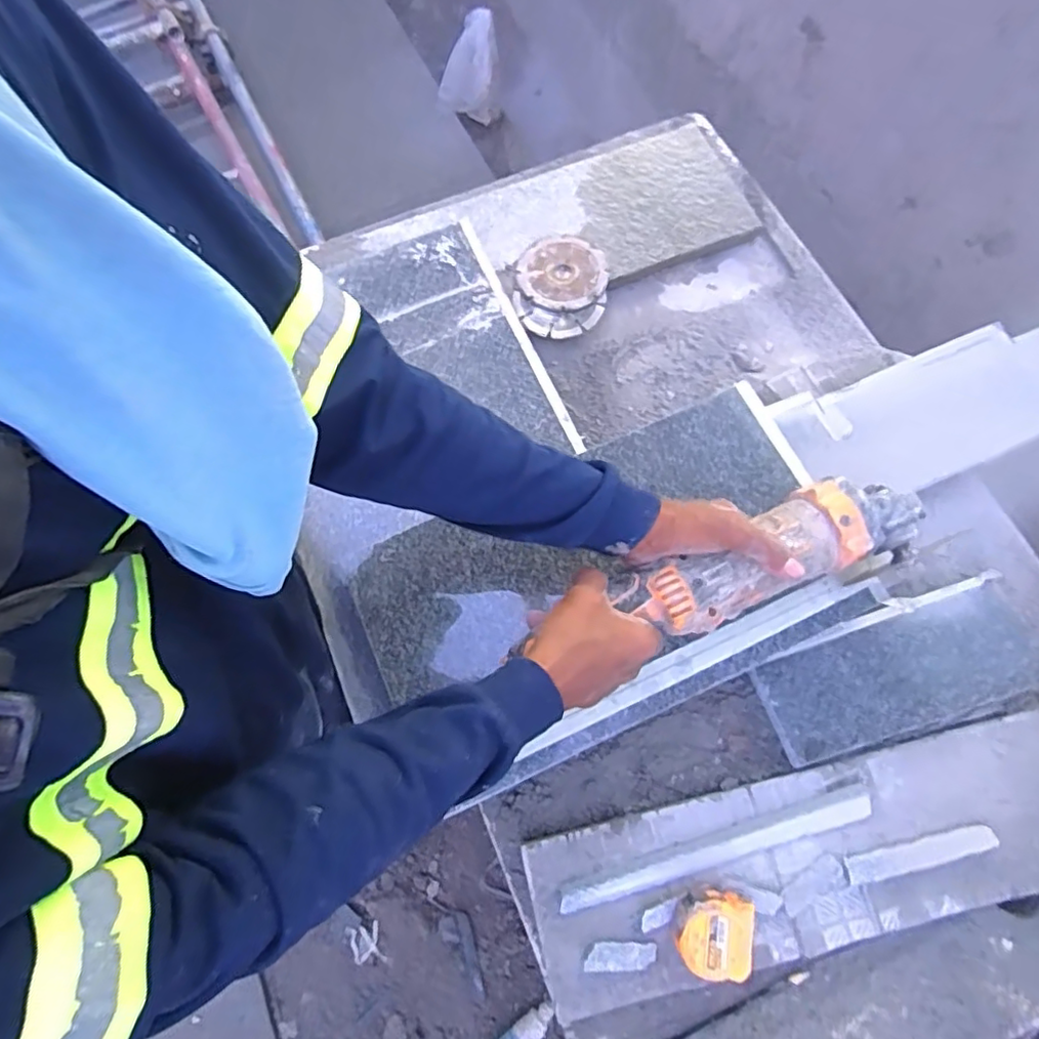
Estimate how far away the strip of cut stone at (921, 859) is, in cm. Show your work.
Endpoints: (846, 874), (996, 834)
True span ≈ 12.8 cm
Apparent span = sqrt((996 - 846)^2 + (874 - 834)^2) = 155 px
Focal length ≈ 620 px
Distance from the camera = focal length * true span / apparent span = 620 * 12.8 / 155 = 51.2 cm
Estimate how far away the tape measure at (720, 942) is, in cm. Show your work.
Endpoints: (715, 889), (715, 983)
True span ≈ 7.5 cm
Apparent span = 983 - 889 = 94 px
Distance from the camera = focal length * true span / apparent span = 620 * 7.5 / 94 = 49.5 cm
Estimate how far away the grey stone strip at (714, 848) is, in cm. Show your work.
Endpoints: (560, 901), (871, 797)
True span ≈ 27.2 cm
Apparent span = sqrt((871 - 560)^2 + (901 - 797)^2) = 328 px
Distance from the camera = focal length * true span / apparent span = 620 * 27.2 / 328 = 51.4 cm
